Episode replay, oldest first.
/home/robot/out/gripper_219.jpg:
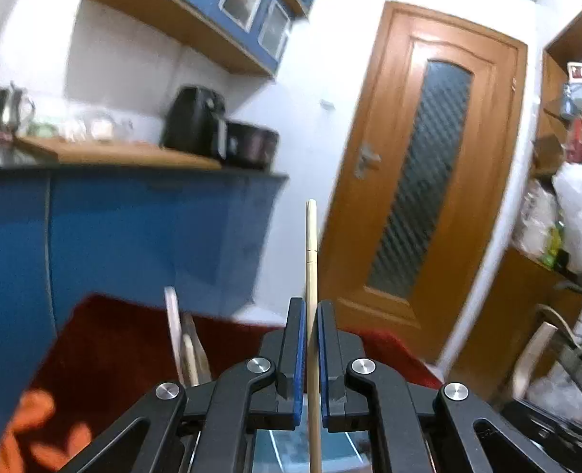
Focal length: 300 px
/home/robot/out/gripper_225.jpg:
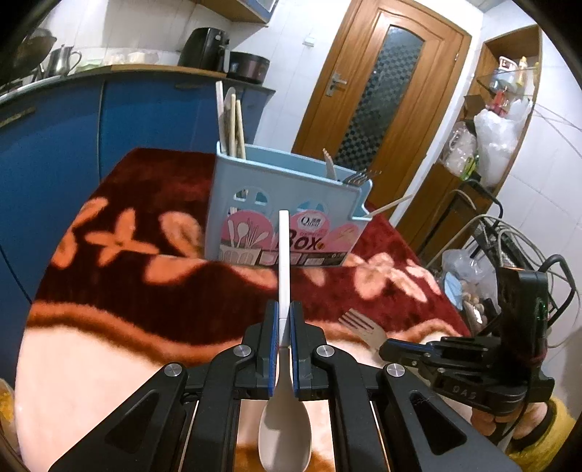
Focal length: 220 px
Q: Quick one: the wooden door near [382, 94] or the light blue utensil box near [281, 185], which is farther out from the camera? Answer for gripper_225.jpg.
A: As for the light blue utensil box near [281, 185] and the wooden door near [382, 94], the farther away is the wooden door.
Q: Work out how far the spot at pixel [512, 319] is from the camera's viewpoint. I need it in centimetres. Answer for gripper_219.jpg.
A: The picture puts the spot at pixel [512, 319] at a depth of 90 cm.
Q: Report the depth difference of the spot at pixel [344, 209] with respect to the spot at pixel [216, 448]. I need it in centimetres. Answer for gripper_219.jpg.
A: The distance from the camera to the spot at pixel [344, 209] minus the distance to the spot at pixel [216, 448] comes out to 144 cm.
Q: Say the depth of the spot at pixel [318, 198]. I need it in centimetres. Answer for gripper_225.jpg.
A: Measured from the camera, the spot at pixel [318, 198] is 21 cm away.
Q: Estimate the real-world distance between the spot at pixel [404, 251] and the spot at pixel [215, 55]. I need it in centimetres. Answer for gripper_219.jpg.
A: The distance from the spot at pixel [404, 251] to the spot at pixel [215, 55] is 140 cm.
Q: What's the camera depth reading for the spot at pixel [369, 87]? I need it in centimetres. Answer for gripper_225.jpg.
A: The depth of the spot at pixel [369, 87] is 111 cm.
